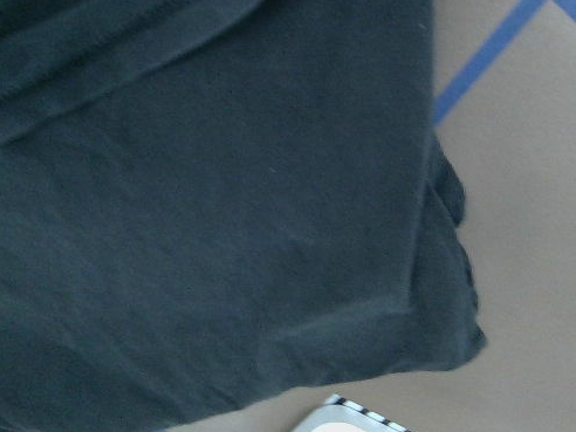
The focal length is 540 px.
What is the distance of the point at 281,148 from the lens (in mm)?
269

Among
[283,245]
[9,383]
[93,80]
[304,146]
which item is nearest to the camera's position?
[93,80]

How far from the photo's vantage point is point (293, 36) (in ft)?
0.795

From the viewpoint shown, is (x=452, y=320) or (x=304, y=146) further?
(x=452, y=320)

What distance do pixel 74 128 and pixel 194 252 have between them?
91 millimetres

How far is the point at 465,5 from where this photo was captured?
0.244 m

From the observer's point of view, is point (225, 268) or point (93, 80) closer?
point (93, 80)

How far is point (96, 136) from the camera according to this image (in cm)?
26.2

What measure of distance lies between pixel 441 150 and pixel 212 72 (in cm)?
12.2

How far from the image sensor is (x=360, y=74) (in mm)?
254

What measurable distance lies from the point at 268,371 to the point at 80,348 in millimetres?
120

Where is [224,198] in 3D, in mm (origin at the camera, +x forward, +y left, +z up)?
(282, 33, 9)

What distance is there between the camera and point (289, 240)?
297 millimetres

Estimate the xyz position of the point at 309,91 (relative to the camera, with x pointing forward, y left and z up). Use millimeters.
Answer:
(256, -10, 59)

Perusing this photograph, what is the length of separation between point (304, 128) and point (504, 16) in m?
0.103

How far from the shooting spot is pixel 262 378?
13.82 inches

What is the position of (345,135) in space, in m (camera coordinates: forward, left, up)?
(0.268, -0.029, 0.040)

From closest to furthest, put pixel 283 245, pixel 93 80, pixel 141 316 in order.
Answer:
1. pixel 93 80
2. pixel 283 245
3. pixel 141 316

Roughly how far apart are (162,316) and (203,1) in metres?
0.185

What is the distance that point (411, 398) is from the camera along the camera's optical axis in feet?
1.225

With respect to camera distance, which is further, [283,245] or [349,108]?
[283,245]

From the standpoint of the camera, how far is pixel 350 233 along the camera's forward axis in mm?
294

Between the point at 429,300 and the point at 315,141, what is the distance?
122 mm
